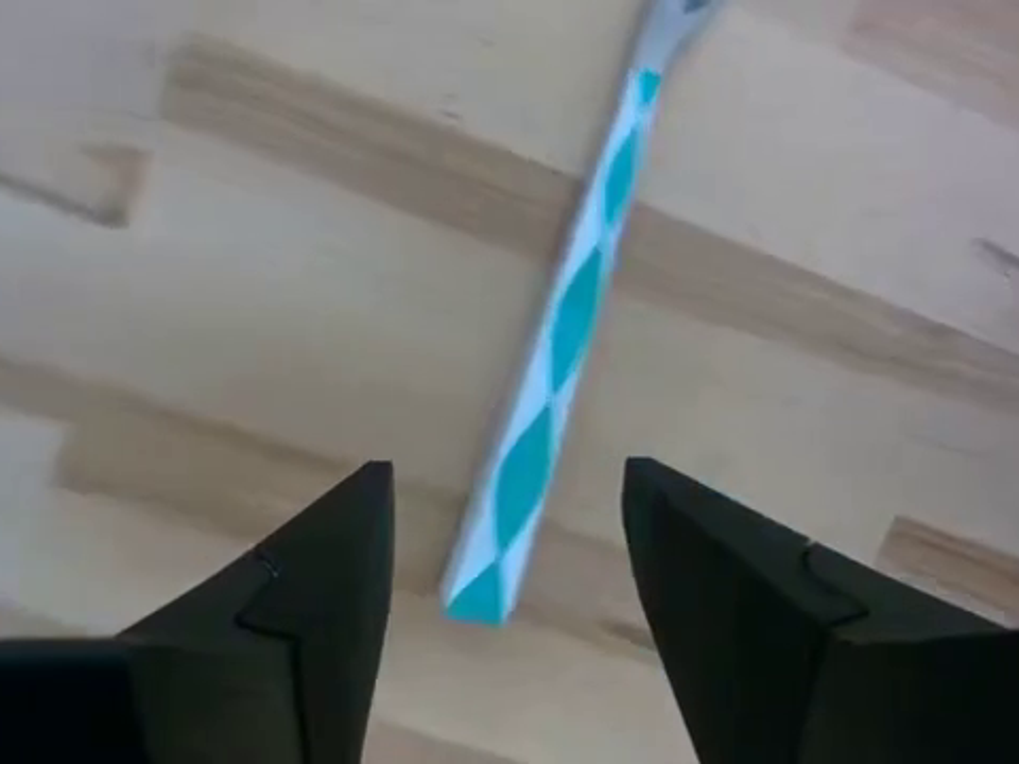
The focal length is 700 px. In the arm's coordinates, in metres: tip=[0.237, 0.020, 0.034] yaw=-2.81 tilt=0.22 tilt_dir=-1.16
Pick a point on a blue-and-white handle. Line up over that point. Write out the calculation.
Blue-and-white handle: pixel (491, 552)
Going straight down, the gripper lands at: (509, 436)
Error right in the picture ≈ -0.003 m
Error up in the picture ≈ -0.027 m
Picture right, in the arm's axes = (cos(yaw), sin(yaw)) = (cos(-2.81), sin(-2.81)) = (-0.946, -0.326)
Picture up, in the arm's axes = (-sin(yaw), cos(yaw)) = (0.326, -0.946)
Move = error right * picture right + error up * picture up = -0.003 * (-0.946, -0.326) + (-0.027) * (0.326, -0.946) = (-0.006, 0.027) m
Goal = tip + move = (0.237, 0.020) + (-0.006, 0.027) = (0.231, 0.047) m
Distance to move = sqrt((-0.006)^2 + 0.027^2) = 0.028 m
Already lined up (within 0.02 m)? 0.028 >= 0.02, so no
